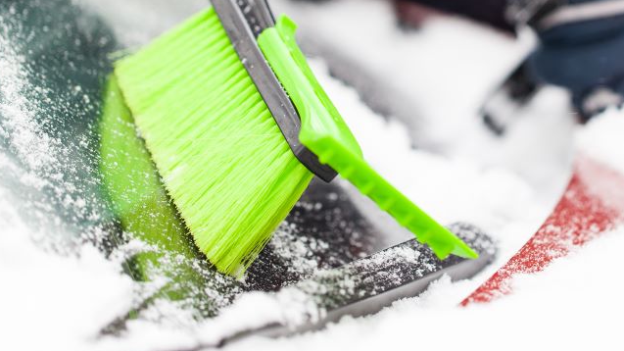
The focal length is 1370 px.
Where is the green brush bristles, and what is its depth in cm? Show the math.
Pixel: (213, 141)
Edges: (168, 32), (257, 254)
Size in the image = sqrt((257 - 168)^2 + (254 - 32)^2) = 239 px
True size: about 13.8 cm
Distance from the camera = focal length * true size / size in the image = 1370 * 13.8 / 239 = 79.1 cm
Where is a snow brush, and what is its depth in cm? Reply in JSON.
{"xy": [245, 101], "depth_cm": 80.0}
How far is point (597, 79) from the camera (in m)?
1.09
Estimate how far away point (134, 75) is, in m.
0.86
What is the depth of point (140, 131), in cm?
82.2
